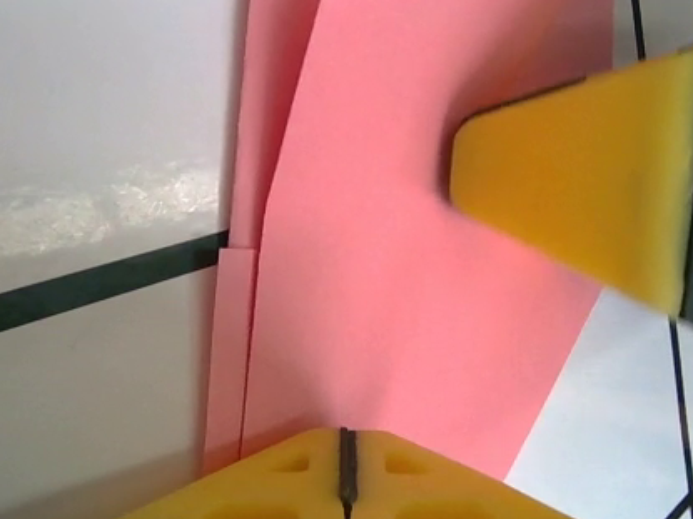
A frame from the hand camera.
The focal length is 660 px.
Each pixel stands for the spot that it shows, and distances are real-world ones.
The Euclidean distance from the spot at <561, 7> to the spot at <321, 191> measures 0.076 m.
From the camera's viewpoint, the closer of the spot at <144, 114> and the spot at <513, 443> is the spot at <144, 114>.
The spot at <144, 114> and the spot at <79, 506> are 0.046 m apart.
